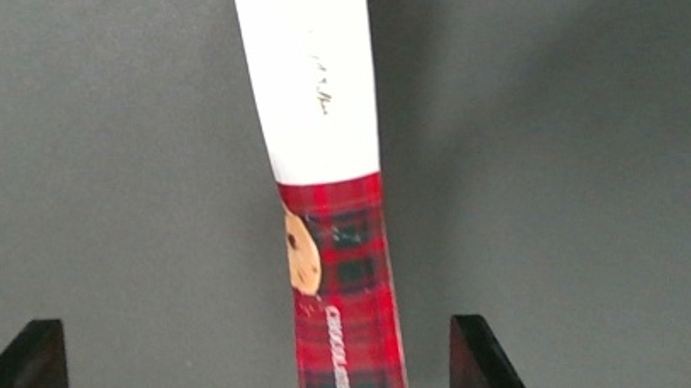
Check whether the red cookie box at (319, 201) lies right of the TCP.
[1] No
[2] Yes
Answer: [2]
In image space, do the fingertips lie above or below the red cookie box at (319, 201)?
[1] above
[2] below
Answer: [2]
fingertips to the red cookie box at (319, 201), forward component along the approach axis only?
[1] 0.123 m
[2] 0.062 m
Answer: [2]
